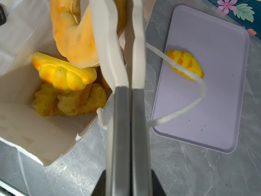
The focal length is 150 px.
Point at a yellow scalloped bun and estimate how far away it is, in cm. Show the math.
Location: (62, 74)
Edges: (33, 66), (91, 83)
Apparent span = √((91 - 33)² + (83 - 66)²) = 60 px
True span ≈ 8.7 cm
Distance from the camera = focal length · true span / apparent span = 150 · 8.7 / 60 = 21.8 cm
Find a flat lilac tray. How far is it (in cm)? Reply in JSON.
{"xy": [216, 101], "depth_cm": 45.8}
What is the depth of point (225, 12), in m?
0.520
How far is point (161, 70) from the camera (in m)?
0.442
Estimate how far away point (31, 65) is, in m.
0.221
